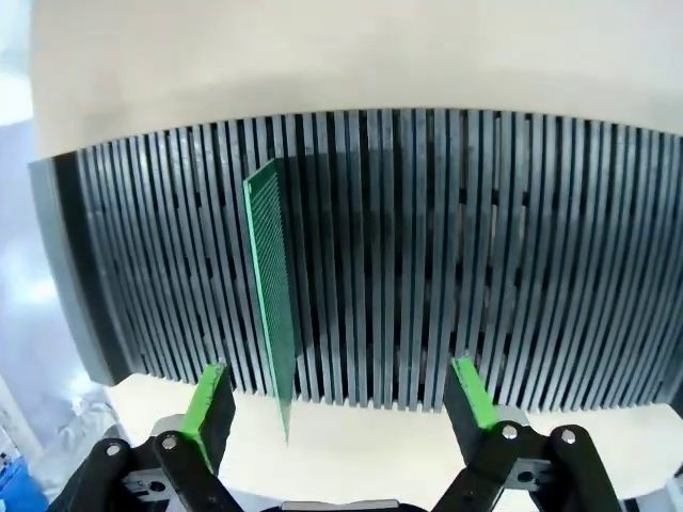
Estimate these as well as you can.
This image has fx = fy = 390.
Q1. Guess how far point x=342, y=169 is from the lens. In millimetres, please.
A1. about 187 mm

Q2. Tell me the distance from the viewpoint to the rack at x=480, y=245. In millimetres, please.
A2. about 187 mm

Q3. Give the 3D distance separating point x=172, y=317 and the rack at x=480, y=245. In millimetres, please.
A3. about 198 mm

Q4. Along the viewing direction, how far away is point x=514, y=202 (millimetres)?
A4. about 176 mm

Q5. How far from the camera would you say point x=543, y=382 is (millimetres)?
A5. about 209 mm

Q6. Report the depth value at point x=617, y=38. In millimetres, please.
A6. about 150 mm

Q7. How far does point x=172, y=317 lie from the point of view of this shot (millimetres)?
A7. about 242 mm

